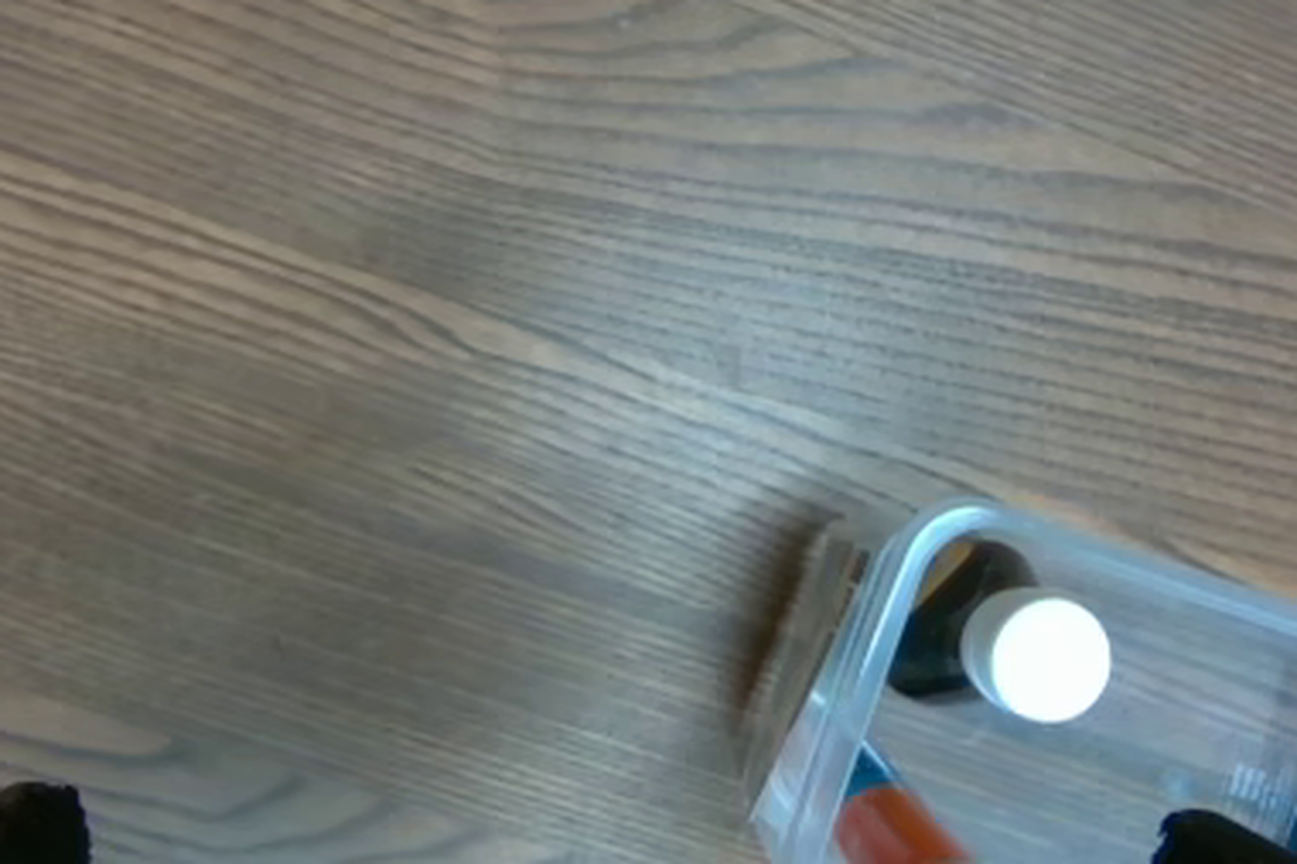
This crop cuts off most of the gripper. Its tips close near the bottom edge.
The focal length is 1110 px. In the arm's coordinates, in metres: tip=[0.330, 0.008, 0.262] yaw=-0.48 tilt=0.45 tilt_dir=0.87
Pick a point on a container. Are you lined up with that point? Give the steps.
Container: pixel (1052, 793)
Spot straight below the gripper: (519, 543)
Error right in the picture ≈ 0.186 m
Error up in the picture ≈ -0.086 m
Picture right, in the arm's axes = (cos(yaw), sin(yaw)) = (cos(-0.48), sin(-0.48)) = (0.887, -0.462)
Picture up, in the arm's axes = (-sin(yaw), cos(yaw)) = (0.462, 0.887)
Move = error right * picture right + error up * picture up = 0.186 * (0.887, -0.462) + (-0.086) * (0.462, 0.887) = (0.125, -0.162) m
New position = tip + move = (0.330, 0.008) + (0.125, -0.162) = (0.455, -0.154) m
Distance to move = sqrt(0.125^2 + (-0.162)^2) = 0.205 m
Lined up (within 0.02 m)? 0.205 >= 0.02, so no
